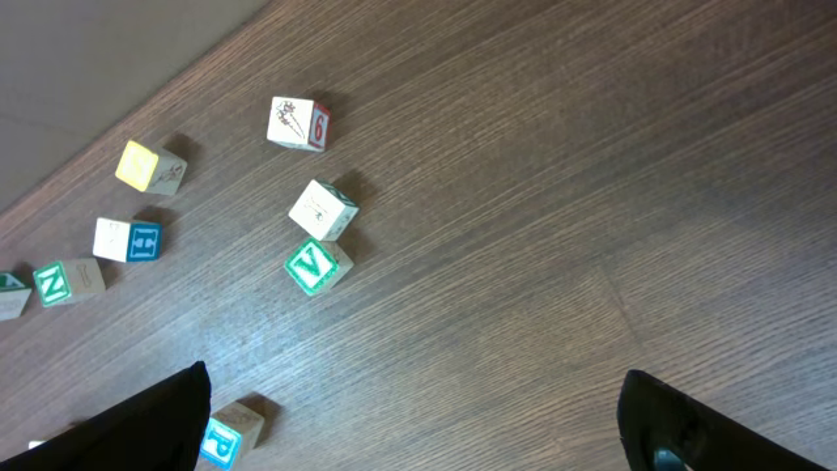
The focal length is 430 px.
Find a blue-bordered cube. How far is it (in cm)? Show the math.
Location: (126, 241)
Opposite edges: (125, 261), (129, 223)
Size in pixels = √((129 − 125)² + (261 − 223)²) = 38 px
Physical size ≈ 2.8 cm
Distance from the camera = focal length × physical size ÷ size in pixels = 430 × 2.8 ÷ 38 = 31.7 cm
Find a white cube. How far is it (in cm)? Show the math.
Location: (297, 123)
Opposite edges: (270, 119), (327, 127)
Size in pixels = √((327 − 270)² + (127 − 119)²) = 58 px
Physical size ≈ 3.8 cm
Distance from the camera = focal length × physical size ÷ size in pixels = 430 × 3.8 ÷ 58 = 28.2 cm
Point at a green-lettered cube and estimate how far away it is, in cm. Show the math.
Location: (318, 263)
Opposite edges: (297, 282), (338, 246)
Size in pixels = √((338 − 297)² + (282 − 246)²) = 55 px
Physical size ≈ 3.6 cm
Distance from the camera = focal length × physical size ÷ size in pixels = 430 × 3.6 ÷ 55 = 28.1 cm
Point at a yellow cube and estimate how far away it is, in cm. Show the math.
Location: (152, 169)
Opposite edges: (142, 191), (159, 148)
Size in pixels = √((159 − 142)² + (191 − 148)²) = 46 px
Physical size ≈ 3.3 cm
Distance from the camera = focal length × physical size ÷ size in pixels = 430 × 3.3 ÷ 46 = 30.8 cm
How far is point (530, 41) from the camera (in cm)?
28.2
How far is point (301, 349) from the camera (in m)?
0.315
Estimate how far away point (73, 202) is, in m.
0.356
